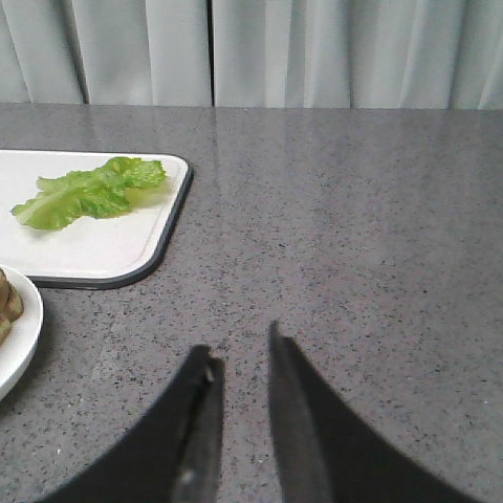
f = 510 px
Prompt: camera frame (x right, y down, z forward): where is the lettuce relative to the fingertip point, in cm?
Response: (-16.0, -7.4, 38.8)

